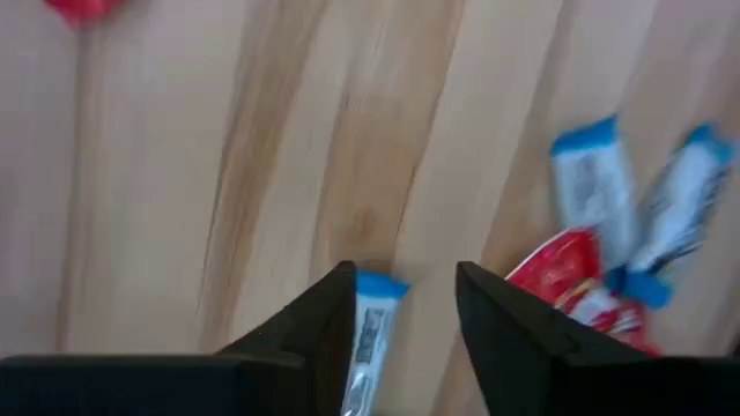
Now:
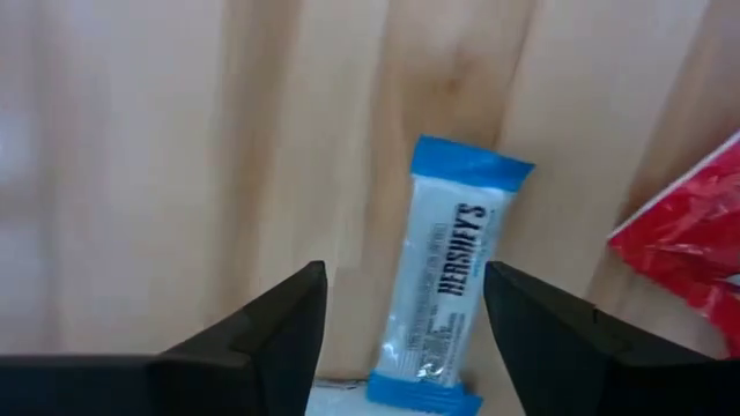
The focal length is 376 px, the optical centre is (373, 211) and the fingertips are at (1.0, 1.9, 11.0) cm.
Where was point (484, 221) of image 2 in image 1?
[382, 319]
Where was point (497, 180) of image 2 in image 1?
[390, 295]
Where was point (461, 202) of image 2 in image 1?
[370, 307]
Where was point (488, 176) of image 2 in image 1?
[384, 292]
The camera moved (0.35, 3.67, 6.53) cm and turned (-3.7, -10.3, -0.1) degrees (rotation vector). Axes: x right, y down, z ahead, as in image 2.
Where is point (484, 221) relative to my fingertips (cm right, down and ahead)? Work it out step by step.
Same point in image 1: (382, 319)
Lens distortion: small
Corrected for the turn = (382, 319) rotated by (3.7, 10.3, 0.1) degrees = (450, 295)
Disparity in y = 295 − 221 = 74 px
Pixels from centre = 295 − 211 = 84 px
Depth = (focal length × move down − pixels from centre × move ahead) / disparity = (376 × 3.67 − 84 × 6.53) / 74 = (1379.92 − 548.52) / 74 = 831.4 / 74 = 11.2 cm
Right of the camera = (x − centre x) × depth / focal length = (484 − 373) × 11.2 / 376 = 3.3 cm
Down from the camera = (y − centre y) × depth / focal length = (221 − 211) × 11.2 / 376 = 0.3 cm
From the fingertips = (right, down, depth) − fingertips = (3.3, 0.3, 11.2) − (1.0, 1.9, 11.0) = (2.3, -1.6, 0.2) cm
Between the fingers? maybe
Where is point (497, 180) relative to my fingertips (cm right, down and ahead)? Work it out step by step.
Same point in image 1: (390, 295)
Lens distortion: small
Corrected for the turn = (390, 295) rotated by (3.7, 10.3, 0.1) degrees = (458, 272)
Disparity in y = 272 − 180 = 92 px
Pixels from centre = 272 − 211 = 61 px
Depth = (focal length × move down − pixels from centre × move ahead) / disparity = (376 × 3.67 − 61 × 6.53) / 92 = (1379.92 − 398.33) / 92 = 981.59 / 92 = 10.7 cm
Right of the camera = (x − centre x) × depth / focal length = (497 − 373) × 10.7 / 376 = 3.5 cm
Down from the camera = (y − centre y) × depth / focal length = (180 − 211) × 10.7 / 376 = -0.9 cm
From the fingertips = (right, down, depth) − fingertips = (3.5, -0.9, 10.7) − (1.0, 1.9, 11.0) = (2.5, -2.8, -0.3) cm
Between the fingers? no
